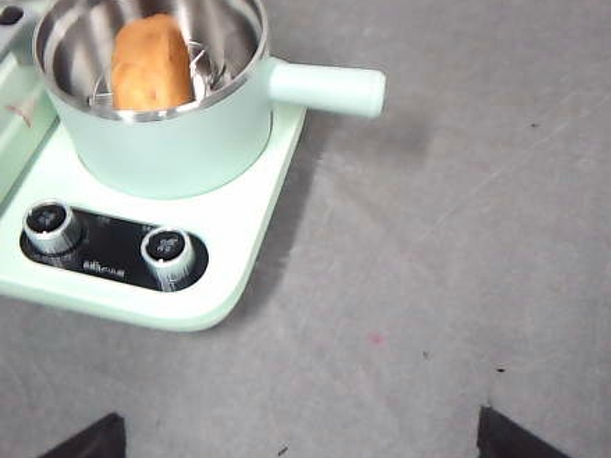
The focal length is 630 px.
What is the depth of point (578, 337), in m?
0.460
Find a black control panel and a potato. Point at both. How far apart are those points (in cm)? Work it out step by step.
Black control panel: pixel (110, 249), depth: about 43.6 cm
Potato: pixel (152, 61), depth: about 41.3 cm
Difference across the image: about 12.7 cm
Depth difference = 43.6 - 41.3 = 2.3 cm
Total distance = sqrt(difference across the image^2 + depth difference^2) = sqrt(12.7^2 + 2.3^2) = 12.9 cm
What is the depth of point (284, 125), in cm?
49.4
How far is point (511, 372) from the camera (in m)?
0.447
